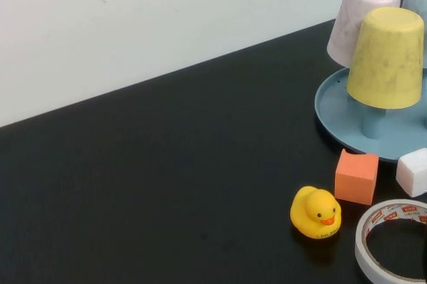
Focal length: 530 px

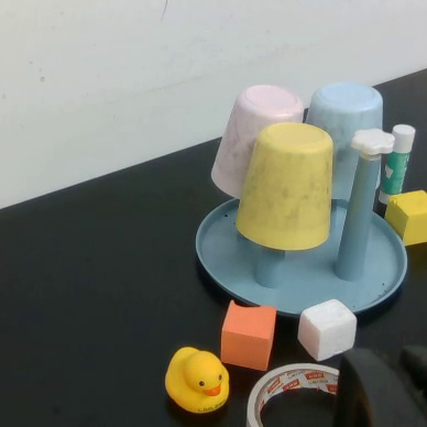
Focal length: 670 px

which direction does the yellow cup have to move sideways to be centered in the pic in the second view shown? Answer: left
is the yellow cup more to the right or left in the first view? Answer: right
